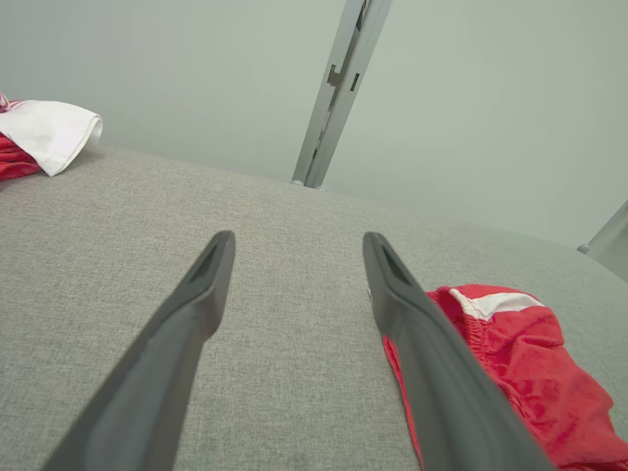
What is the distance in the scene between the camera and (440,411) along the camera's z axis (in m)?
0.063

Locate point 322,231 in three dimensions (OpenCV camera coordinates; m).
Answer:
(0.009, -0.005, 0.351)

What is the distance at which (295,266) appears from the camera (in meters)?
0.287

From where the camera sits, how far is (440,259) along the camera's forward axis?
381 mm

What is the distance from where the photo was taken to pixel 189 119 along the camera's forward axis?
2.061ft

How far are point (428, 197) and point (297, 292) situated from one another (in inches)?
27.24

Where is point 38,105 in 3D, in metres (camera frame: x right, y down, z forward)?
(-0.286, -0.135, 0.298)

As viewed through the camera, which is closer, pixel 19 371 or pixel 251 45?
pixel 19 371

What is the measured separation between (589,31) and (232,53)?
75.1 centimetres

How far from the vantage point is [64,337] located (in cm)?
17.4

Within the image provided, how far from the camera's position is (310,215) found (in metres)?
0.375

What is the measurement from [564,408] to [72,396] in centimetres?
27.9

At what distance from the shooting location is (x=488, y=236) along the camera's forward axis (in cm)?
50.9

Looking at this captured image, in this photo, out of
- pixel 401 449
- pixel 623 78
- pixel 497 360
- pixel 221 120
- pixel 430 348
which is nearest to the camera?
pixel 430 348

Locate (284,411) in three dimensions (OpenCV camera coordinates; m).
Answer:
(-0.017, 0.103, 0.188)

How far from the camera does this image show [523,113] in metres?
0.763

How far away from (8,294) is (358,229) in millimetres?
317

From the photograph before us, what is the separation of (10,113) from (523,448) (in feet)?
1.402

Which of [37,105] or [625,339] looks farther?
[625,339]

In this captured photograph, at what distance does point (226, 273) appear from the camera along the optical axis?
0.091m

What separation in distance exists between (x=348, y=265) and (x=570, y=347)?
234 millimetres

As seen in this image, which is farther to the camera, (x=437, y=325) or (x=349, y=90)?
(x=349, y=90)

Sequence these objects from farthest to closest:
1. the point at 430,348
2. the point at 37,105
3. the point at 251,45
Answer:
1. the point at 251,45
2. the point at 37,105
3. the point at 430,348
